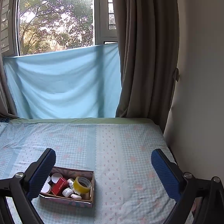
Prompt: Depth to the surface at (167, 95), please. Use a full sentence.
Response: Seen from the camera, the surface at (167, 95) lies at a depth of 92.8 cm.

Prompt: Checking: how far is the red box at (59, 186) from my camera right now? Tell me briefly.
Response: The red box at (59, 186) sits 46.5 cm from the camera.

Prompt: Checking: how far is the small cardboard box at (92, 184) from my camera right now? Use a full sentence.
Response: The camera is separated from the small cardboard box at (92, 184) by 47.4 cm.

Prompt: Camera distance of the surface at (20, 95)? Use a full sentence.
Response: Relative to the camera, the surface at (20, 95) sits at a depth of 106.8 cm.

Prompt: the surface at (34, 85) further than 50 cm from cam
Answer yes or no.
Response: Yes

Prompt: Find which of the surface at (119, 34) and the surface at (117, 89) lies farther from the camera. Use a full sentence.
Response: In this photo, of the surface at (119, 34) and the surface at (117, 89), the more distant one is the surface at (117, 89).

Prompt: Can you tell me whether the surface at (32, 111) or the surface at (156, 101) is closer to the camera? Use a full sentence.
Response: Between the surface at (32, 111) and the surface at (156, 101), the one that comes first in depth is the surface at (156, 101).

